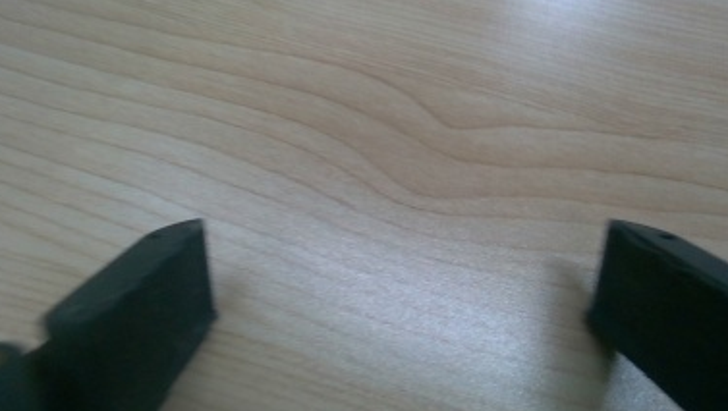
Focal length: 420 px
Operator: Work out how far the spot at column 31, row 97 is from the camera's viewpoint.
Robot: 12.8 centimeters
Operator: Distance of the spot at column 448, row 323 from the lens?
Robot: 9.5 centimeters
Operator: I want to know how far the spot at column 338, row 232 is from the spot at column 448, row 323.
Robot: 3.4 centimeters
Operator: What's the depth to the spot at column 377, row 338?
Robot: 9.4 centimeters
Operator: Roughly how far is the spot at column 377, row 338 from the spot at column 638, row 246 in the actual scene?
Robot: 5.5 centimeters
Operator: Is it the spot at column 630, row 311 or the spot at column 383, row 211 that's closer to the camera?
Robot: the spot at column 630, row 311
